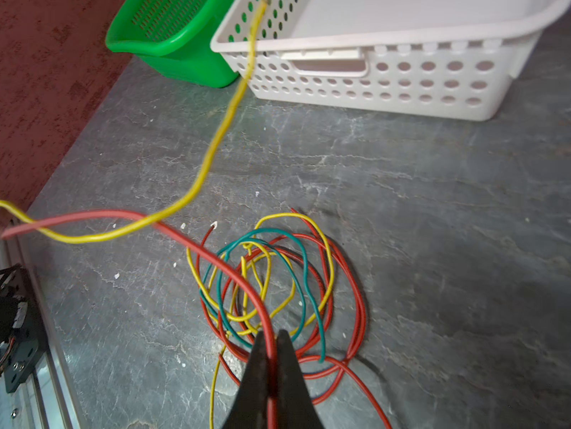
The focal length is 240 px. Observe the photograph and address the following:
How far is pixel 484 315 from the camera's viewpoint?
0.155 meters

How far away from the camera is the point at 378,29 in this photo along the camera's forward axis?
262mm

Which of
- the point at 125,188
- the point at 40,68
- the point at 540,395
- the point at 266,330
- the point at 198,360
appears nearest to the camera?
the point at 266,330

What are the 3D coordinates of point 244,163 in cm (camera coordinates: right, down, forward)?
(-4.9, -5.6, 27.9)

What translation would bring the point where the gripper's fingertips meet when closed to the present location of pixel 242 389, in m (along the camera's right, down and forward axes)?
(-0.005, -0.004, -0.029)

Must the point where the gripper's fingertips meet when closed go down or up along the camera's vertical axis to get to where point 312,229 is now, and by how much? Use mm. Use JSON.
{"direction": "up", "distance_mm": 37}

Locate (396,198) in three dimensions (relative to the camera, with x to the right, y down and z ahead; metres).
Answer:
(0.088, -0.012, 0.198)

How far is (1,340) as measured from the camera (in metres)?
0.314

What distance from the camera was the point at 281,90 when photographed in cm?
26.3

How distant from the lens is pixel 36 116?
19.32 inches

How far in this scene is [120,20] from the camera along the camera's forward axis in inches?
14.48

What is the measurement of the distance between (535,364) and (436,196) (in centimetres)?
10.2

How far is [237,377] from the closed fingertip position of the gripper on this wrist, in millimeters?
132

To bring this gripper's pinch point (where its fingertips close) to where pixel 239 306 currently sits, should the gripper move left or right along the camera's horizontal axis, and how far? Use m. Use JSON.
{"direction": "left", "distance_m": 0.036}

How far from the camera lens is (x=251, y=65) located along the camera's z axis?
0.791 ft

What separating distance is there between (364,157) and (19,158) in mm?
724

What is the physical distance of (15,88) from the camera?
0.452 meters

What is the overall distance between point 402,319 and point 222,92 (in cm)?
34.1

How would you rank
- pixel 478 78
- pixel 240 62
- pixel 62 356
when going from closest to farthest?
pixel 478 78
pixel 240 62
pixel 62 356

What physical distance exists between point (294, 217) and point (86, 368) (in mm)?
295

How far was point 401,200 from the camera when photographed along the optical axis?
19.7 centimetres

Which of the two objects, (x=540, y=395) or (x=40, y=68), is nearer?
(x=540, y=395)

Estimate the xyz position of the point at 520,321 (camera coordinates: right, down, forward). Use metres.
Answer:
(0.134, 0.057, 0.149)

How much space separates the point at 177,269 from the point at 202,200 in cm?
8.0

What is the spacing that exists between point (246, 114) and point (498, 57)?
0.787 feet

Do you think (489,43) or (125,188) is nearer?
(489,43)
